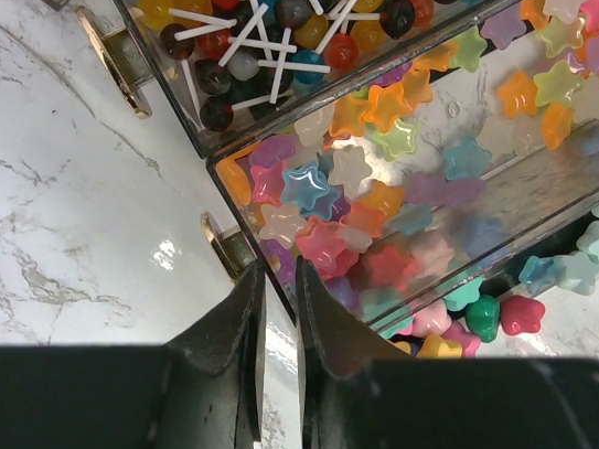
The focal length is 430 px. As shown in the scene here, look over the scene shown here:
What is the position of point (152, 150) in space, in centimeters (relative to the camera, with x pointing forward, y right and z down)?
(18.5, -6.4, -3.2)

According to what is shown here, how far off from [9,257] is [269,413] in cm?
14.6

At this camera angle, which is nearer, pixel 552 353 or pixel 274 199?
pixel 274 199

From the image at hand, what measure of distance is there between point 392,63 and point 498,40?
5.3cm

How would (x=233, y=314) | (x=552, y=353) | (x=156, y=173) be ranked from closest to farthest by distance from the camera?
(x=233, y=314)
(x=156, y=173)
(x=552, y=353)

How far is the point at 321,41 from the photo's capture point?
16.9 cm

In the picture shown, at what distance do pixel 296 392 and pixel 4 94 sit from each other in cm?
19.2

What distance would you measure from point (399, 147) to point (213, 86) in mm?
86

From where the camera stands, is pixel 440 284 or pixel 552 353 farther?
pixel 552 353

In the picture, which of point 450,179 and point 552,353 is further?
point 552,353

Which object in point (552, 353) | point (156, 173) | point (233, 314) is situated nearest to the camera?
point (233, 314)

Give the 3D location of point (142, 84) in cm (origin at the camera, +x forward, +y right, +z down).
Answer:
(16.4, -6.0, -5.4)

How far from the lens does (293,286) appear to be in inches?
7.43

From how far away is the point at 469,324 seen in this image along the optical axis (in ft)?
0.686

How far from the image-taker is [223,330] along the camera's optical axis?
0.286 ft

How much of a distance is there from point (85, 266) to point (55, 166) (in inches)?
1.80

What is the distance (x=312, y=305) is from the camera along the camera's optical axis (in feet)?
0.337

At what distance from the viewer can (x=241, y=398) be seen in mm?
61

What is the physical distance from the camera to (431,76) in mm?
193

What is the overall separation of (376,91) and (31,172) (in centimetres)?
15.0

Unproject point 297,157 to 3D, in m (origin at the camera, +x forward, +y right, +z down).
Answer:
(0.181, -0.001, -0.028)

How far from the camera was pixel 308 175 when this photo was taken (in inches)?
7.26

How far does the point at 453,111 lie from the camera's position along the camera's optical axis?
0.651 ft
